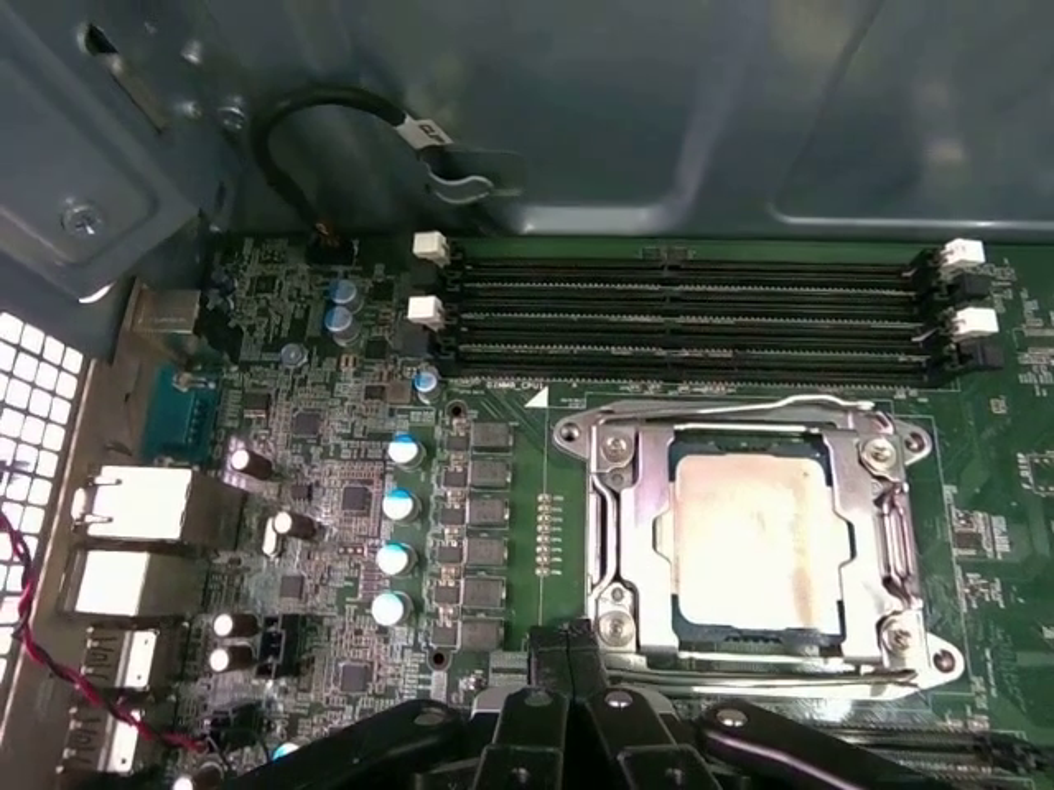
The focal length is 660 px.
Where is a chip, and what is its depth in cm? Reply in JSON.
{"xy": [481, 591], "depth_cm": 16.5}
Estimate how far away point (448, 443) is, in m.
0.18
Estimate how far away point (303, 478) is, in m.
0.18
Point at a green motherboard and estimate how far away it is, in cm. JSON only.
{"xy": [323, 415], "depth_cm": 18.7}
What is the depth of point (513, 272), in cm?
19.3
